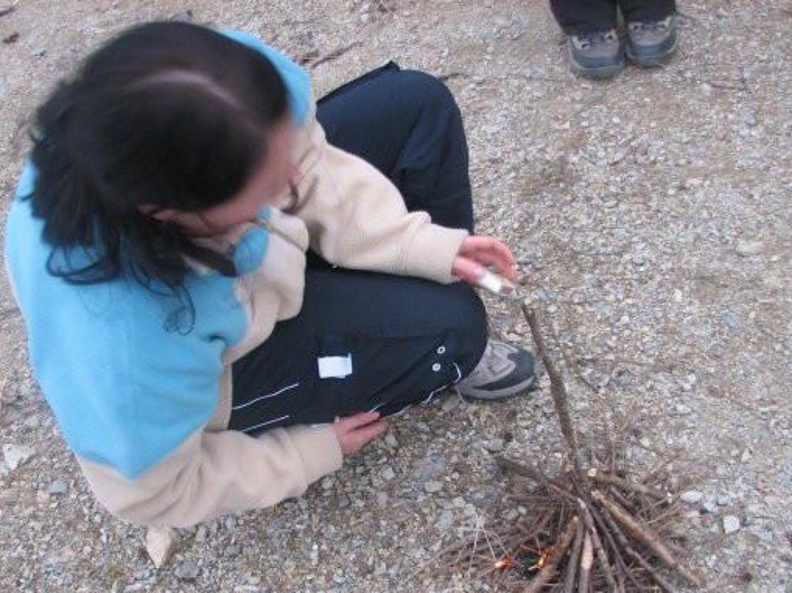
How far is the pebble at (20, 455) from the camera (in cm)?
211.3
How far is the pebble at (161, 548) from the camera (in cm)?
187.2
